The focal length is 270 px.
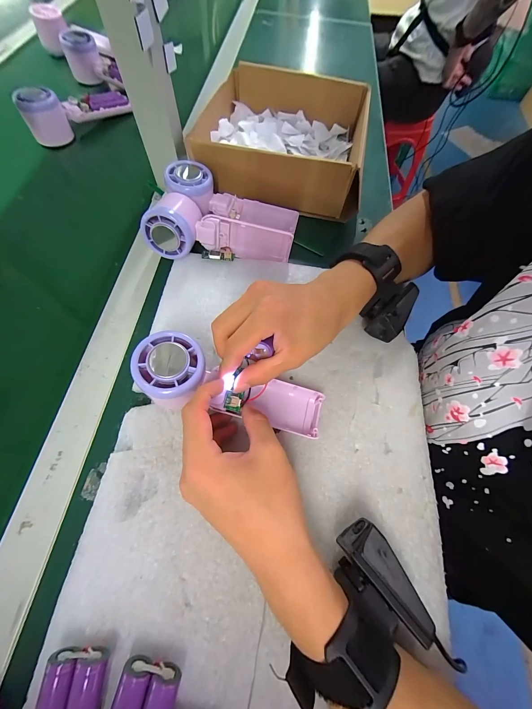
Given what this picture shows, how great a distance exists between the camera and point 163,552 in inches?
8.17

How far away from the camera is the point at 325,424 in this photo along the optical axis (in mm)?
254

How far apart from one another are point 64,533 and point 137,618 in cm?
8.9

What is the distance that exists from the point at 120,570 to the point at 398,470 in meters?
0.235

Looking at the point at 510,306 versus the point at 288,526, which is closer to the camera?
the point at 288,526

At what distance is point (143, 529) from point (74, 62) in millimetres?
738

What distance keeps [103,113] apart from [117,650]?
0.664 meters

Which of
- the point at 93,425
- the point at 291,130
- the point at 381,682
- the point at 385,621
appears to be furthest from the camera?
the point at 291,130

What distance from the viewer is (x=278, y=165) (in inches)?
12.56

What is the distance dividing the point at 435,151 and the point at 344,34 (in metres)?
0.823

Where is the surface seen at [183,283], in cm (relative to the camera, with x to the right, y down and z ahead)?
(-9.5, -8.2, 31.3)

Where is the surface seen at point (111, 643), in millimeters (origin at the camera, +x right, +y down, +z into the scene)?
(-105, 196, 183)

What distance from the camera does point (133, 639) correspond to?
0.186 m

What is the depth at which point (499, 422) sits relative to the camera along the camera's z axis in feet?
0.686

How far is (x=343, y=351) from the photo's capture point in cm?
28.8

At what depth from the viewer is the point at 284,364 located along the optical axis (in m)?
0.218

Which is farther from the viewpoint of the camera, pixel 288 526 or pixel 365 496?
pixel 365 496

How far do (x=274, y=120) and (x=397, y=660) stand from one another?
23.46 inches

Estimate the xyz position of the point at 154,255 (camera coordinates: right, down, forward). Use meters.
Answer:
(-0.132, -0.117, 0.318)

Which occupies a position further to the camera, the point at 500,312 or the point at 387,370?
the point at 387,370

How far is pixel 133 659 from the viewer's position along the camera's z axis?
0.174 meters

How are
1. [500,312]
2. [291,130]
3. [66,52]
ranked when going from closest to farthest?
1. [500,312]
2. [291,130]
3. [66,52]

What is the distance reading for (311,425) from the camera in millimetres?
251
